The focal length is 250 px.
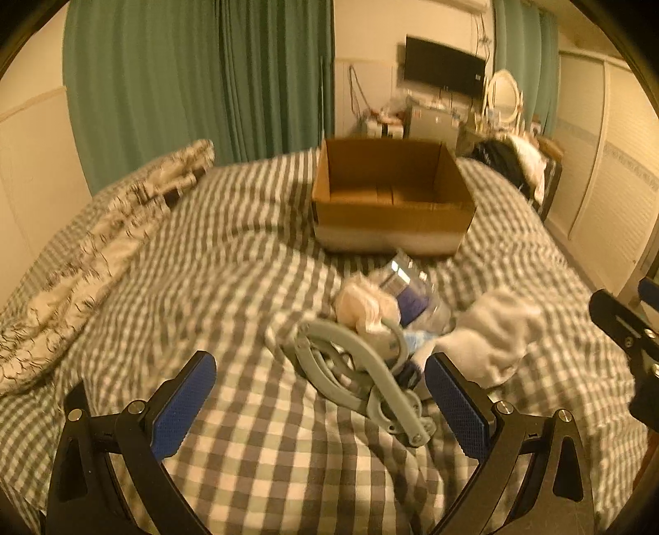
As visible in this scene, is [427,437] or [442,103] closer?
[427,437]

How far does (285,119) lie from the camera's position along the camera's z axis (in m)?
1.86

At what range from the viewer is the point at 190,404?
0.08 metres

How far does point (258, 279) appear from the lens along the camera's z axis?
25.5 centimetres

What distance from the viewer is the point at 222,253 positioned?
34.5 cm

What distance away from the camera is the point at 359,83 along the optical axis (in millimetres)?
1586

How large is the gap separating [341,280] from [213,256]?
0.623ft

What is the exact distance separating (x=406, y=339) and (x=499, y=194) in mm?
388

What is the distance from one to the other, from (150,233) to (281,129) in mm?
1969

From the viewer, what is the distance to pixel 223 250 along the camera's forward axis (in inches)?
13.62

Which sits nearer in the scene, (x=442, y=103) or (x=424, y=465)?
(x=424, y=465)

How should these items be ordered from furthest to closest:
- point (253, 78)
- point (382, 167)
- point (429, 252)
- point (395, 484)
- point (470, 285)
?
point (253, 78) → point (382, 167) → point (429, 252) → point (470, 285) → point (395, 484)

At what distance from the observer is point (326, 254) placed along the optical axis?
0.36 meters

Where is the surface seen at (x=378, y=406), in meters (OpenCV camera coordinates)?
(0.042, 0.089, 0.161)

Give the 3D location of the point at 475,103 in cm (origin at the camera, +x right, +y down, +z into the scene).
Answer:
(136.3, -156.4, 148.9)

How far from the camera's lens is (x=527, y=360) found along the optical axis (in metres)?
0.16

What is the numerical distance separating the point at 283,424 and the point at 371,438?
0.06m

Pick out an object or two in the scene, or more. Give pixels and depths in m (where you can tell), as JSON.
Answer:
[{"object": "white cloth", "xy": [494, 333], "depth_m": 0.155}, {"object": "floral quilt", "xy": [95, 255]}, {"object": "blue label", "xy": [412, 288], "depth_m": 0.240}, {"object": "cream crumpled cloth", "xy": [367, 305], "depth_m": 0.202}]
